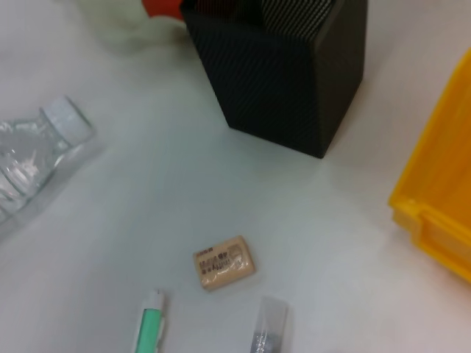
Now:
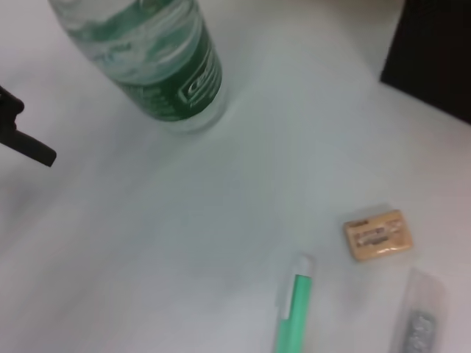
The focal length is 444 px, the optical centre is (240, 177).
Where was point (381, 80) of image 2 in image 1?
[229, 127]
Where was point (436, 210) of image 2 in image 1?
[278, 233]
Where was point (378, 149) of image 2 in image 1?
[228, 185]
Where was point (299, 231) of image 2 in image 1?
[155, 268]
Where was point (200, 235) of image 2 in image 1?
[63, 285]
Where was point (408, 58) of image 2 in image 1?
[229, 99]
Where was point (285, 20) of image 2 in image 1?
[151, 88]
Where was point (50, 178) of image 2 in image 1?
out of view
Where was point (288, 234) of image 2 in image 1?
[146, 273]
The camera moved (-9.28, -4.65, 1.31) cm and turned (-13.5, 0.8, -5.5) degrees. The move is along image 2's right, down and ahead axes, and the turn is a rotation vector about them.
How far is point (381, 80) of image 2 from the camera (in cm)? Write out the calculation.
Same point in image 1: (229, 127)
Lens distortion: small
Without the rotation = (229, 127) rotated by (13.5, -0.8, 5.5) degrees = (232, 15)
Disparity in x = 232 - 381 = -149 px
Pixels from centre = 232 - 240 = -8 px
Depth = (focal length × move right - pixels from centre × move ahead) / disparity = (444 × (-9.28) - (-8) × 1.31) / (-149) = (-4120.32 - (-10.48)) / (-149) = -4109.84 / (-149) = 27.6 cm
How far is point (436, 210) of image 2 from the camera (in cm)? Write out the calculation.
Same point in image 1: (278, 233)
Lens distortion: small
Without the rotation = (278, 233) rotated by (13.5, -0.8, 5.5) degrees = (271, 131)
Disparity in x = 271 - 436 = -165 px
Pixels from centre = 271 - 240 = 31 px
Depth = (focal length × move right - pixels from centre × move ahead) / disparity = (444 × (-9.28) - 31 × 1.31) / (-165) = (-4120.32 - 40.61) / (-165) = -4160.93 / (-165) = 25.2 cm
